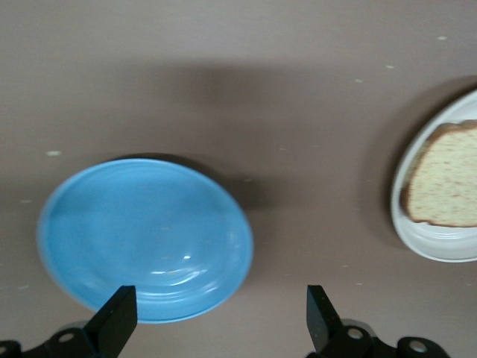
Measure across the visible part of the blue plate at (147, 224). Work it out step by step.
Actual size ≈ 20.3 cm
Edge pixels: (42, 211), (249, 268)
Apparent size = sqrt((249 - 42)^2 + (268 - 211)^2) = 215 px
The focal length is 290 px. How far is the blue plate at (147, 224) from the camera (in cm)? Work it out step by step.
Depth = focal length * actual size / apparent size = 290 * 20.3 / 215 = 27.4 cm
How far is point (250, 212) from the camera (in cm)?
30.5
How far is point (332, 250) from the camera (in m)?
0.337
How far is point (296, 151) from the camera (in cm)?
28.0
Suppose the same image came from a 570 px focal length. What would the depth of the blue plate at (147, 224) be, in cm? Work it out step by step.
Depth = focal length * actual size / apparent size = 570 * 20.3 / 215 = 53.8 cm
